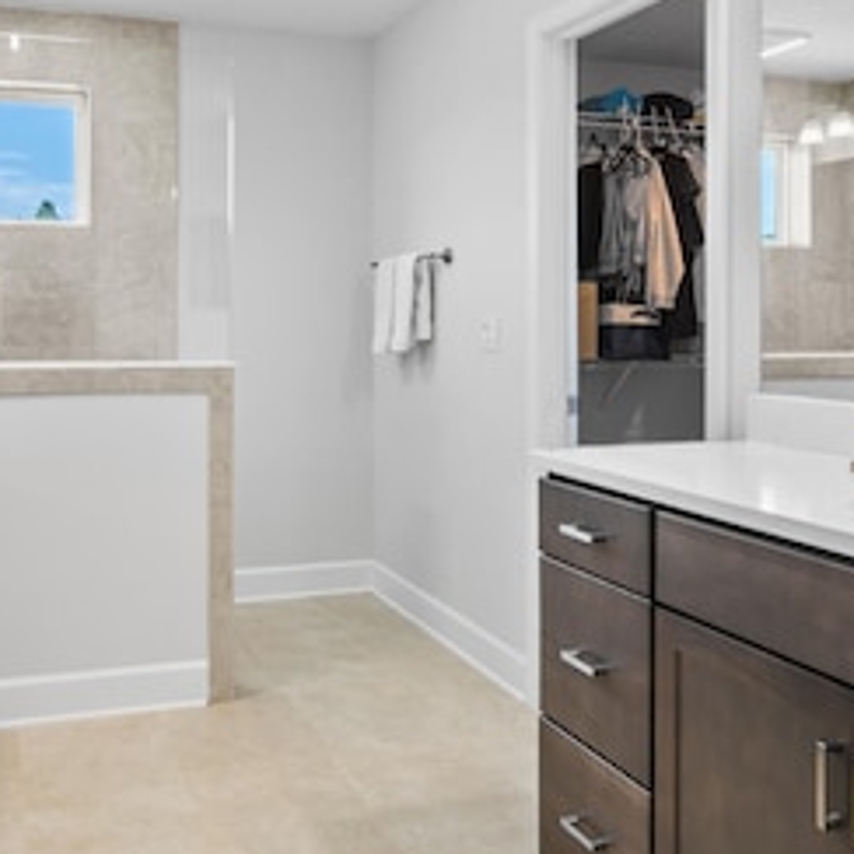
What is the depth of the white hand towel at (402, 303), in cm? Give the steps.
Edges: (404, 254), (402, 354)
Physical span ~ 37.2 cm
Apparent span = sqrt((404 - 402)**2 + (354 - 254)**2) = 100 px
Focal length ~ 1050 px
Distance from the camera = focal length * physical span / apparent span = 1050 * 37.2 / 100 = 390.6 cm
